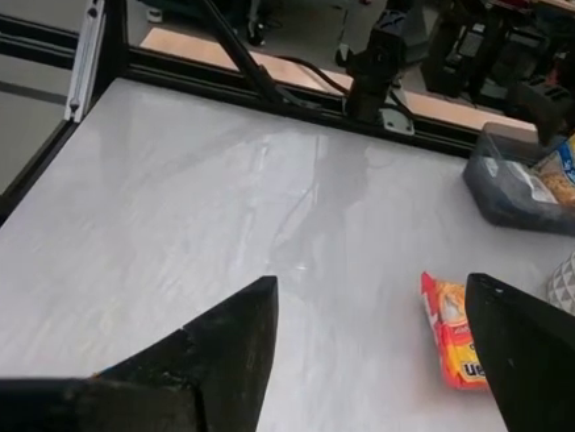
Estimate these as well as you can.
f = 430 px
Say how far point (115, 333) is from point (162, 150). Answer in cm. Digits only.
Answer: 24.2
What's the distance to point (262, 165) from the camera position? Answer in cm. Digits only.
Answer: 54.3
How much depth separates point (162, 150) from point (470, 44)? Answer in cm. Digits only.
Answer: 210.6
